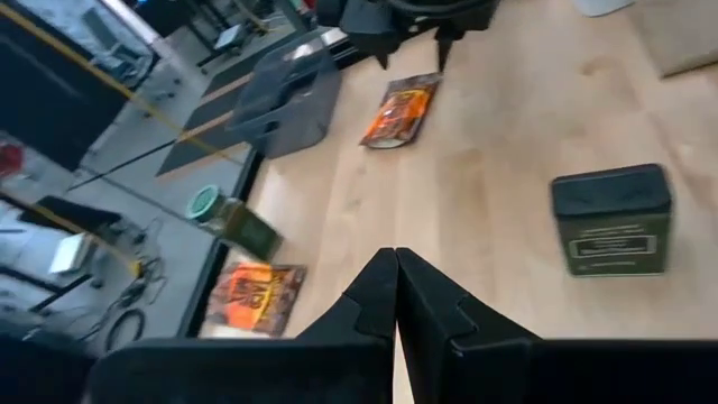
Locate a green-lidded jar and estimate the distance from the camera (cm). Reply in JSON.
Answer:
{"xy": [230, 222], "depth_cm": 40.1}

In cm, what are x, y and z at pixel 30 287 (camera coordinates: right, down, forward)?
(-243.0, 60.5, 264.2)

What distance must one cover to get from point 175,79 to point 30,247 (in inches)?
114.12

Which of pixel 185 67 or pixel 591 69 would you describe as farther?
pixel 185 67

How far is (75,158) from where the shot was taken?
4501 millimetres

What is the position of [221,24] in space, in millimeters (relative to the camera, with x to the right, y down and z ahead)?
(-1774, -2287, 4557)

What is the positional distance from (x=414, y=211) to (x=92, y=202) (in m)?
4.482

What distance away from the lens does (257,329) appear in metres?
0.390

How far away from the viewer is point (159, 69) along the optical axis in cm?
527.9

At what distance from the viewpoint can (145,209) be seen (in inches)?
117.69

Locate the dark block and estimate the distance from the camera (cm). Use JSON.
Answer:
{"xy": [611, 219], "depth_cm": 20.4}

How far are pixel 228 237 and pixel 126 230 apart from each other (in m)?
2.958

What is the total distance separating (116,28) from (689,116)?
588.9 cm

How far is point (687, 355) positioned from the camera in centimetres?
3.4

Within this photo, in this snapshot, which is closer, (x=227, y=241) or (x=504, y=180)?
(x=504, y=180)

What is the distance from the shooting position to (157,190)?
3089mm

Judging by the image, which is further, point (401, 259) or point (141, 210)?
point (141, 210)

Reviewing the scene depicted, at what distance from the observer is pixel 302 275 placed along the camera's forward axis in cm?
40.5

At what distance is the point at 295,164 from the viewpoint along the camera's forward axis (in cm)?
54.8
